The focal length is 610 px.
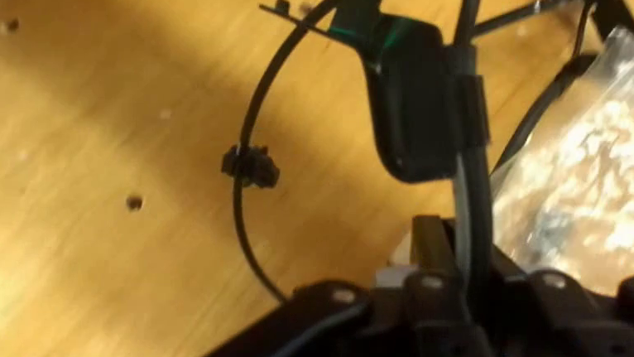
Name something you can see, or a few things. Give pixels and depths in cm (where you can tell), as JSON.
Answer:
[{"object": "plastic bag", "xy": [611, 174], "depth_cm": 35.5}, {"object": "cable", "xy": [478, 192]}]

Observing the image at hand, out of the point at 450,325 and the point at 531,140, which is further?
the point at 531,140

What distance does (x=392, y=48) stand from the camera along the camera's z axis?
0.489 ft

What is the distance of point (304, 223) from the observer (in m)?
0.346

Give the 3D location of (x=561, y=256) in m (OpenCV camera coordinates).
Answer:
(0.140, 0.045, 0.340)

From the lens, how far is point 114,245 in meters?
0.340

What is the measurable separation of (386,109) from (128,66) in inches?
10.19

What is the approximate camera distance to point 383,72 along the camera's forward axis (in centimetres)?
15.0

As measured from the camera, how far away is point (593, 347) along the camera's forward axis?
0.095 meters

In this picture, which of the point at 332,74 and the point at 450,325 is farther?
the point at 332,74

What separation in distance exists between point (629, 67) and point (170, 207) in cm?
28.9

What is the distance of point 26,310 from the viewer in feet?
1.079

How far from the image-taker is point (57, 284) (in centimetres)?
33.3

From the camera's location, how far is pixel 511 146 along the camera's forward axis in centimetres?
35.9

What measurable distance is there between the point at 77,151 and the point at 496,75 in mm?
252

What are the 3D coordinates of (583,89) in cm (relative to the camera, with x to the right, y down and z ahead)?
(16.3, -5.4, 36.8)

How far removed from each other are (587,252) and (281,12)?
230 millimetres
